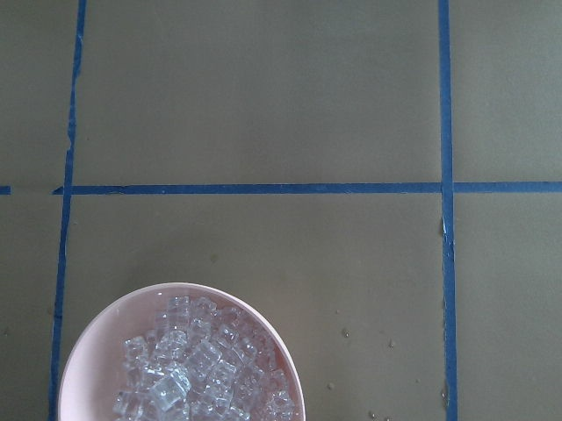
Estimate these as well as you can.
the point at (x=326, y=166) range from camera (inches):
16
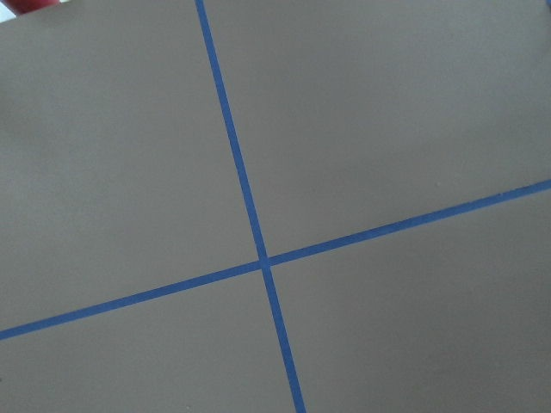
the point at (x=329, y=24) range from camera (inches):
19
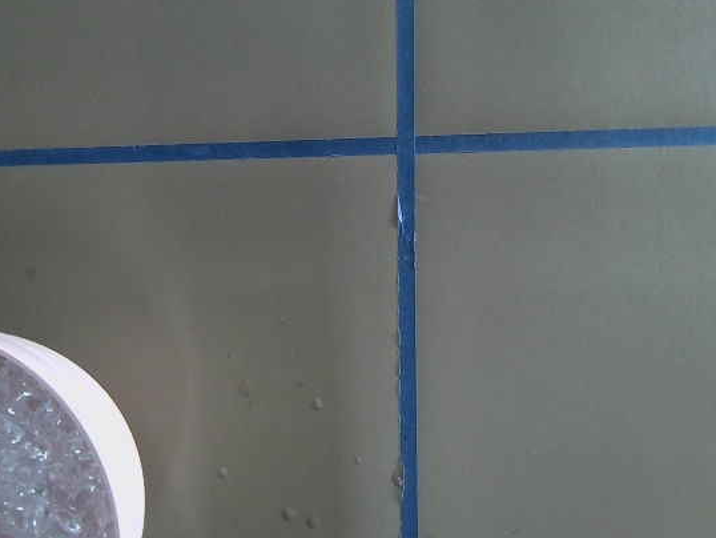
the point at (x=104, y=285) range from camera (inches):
15
